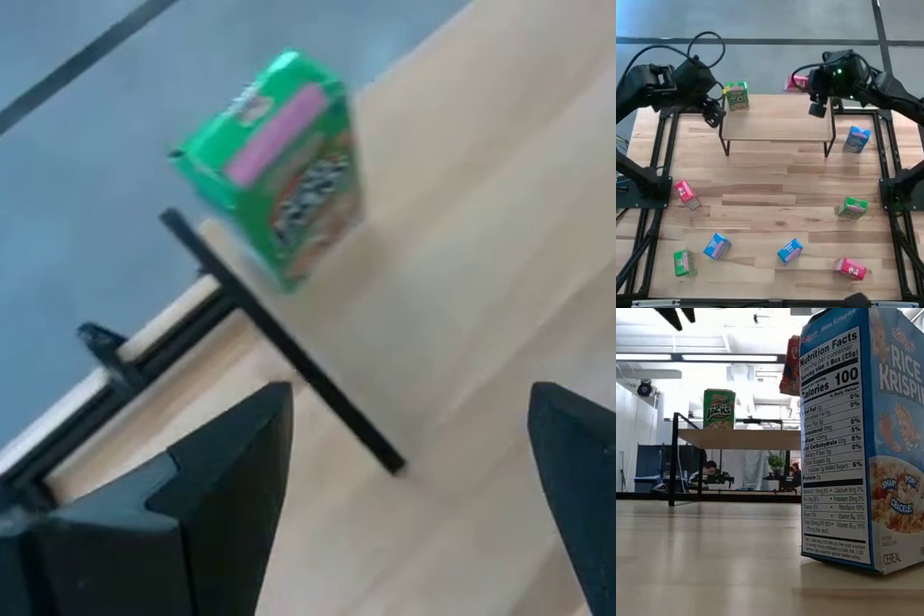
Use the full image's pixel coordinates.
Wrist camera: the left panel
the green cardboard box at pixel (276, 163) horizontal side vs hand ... Left.
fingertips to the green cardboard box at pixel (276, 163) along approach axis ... 14.5 cm.
